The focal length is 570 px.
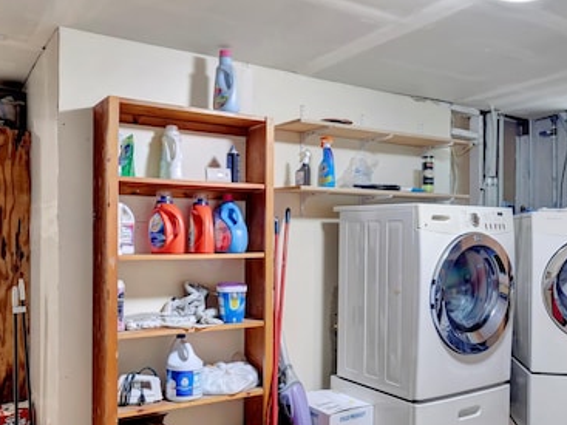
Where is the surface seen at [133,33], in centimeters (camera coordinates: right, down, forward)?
(-69, -83, 278)

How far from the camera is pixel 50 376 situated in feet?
8.98

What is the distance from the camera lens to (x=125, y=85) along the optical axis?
2.87 meters

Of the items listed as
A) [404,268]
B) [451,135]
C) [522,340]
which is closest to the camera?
[404,268]

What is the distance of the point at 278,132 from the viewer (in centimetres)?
334

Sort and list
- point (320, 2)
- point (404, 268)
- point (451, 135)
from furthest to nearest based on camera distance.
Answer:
point (451, 135) > point (404, 268) > point (320, 2)

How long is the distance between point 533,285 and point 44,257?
268 centimetres

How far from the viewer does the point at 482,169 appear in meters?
4.27

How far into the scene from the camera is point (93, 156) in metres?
2.77

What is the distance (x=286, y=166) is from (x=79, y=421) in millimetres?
1732

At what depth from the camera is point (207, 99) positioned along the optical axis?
308 cm

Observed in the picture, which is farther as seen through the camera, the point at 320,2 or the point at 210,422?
the point at 210,422

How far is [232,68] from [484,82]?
5.30ft

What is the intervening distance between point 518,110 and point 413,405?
102 inches

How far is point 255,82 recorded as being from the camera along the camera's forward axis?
3259 millimetres

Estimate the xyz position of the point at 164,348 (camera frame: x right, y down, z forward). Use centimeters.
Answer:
(-60, 69, 290)

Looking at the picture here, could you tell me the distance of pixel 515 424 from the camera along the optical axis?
137 inches

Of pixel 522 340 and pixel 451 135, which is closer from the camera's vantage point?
pixel 522 340

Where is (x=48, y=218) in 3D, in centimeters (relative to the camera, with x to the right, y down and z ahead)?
(-111, 4, 280)

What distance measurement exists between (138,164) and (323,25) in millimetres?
1117

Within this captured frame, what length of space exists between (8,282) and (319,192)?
182 cm

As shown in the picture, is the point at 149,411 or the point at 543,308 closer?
the point at 149,411

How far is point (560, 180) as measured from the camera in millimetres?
4309
